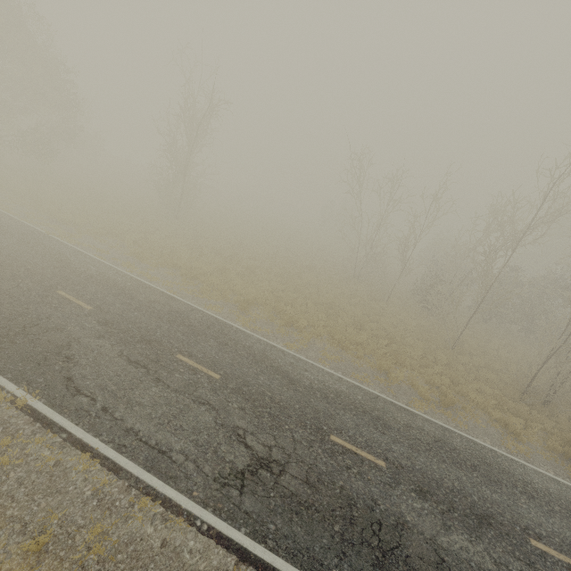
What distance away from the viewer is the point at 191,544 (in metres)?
5.70

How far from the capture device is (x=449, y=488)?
8562 mm

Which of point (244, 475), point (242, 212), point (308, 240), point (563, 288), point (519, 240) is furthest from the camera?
point (242, 212)

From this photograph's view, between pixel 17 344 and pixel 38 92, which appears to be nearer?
pixel 17 344

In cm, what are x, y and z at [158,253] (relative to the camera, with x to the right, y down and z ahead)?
(-822, -205, 1847)

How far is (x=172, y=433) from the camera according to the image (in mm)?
7508

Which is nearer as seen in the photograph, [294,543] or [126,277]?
[294,543]

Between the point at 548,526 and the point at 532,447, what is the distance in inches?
186

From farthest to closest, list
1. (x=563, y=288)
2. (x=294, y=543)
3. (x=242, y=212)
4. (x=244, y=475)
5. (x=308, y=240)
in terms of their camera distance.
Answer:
(x=242, y=212), (x=308, y=240), (x=563, y=288), (x=244, y=475), (x=294, y=543)

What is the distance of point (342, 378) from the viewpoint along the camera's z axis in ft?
40.0

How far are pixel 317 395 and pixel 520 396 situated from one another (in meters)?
13.1

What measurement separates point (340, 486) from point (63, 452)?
6.74 meters

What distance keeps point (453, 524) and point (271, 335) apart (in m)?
9.03

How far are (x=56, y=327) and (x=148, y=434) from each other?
5354mm

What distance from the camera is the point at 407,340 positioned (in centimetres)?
1816

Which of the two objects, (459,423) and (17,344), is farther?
(459,423)

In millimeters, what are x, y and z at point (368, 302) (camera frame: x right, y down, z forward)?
(6592, 1375, 22562)

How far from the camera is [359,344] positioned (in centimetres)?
1589

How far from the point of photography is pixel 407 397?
1272 cm

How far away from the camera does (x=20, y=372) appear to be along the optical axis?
7793 millimetres

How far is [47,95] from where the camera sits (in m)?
25.4

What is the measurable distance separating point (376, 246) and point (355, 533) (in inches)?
890
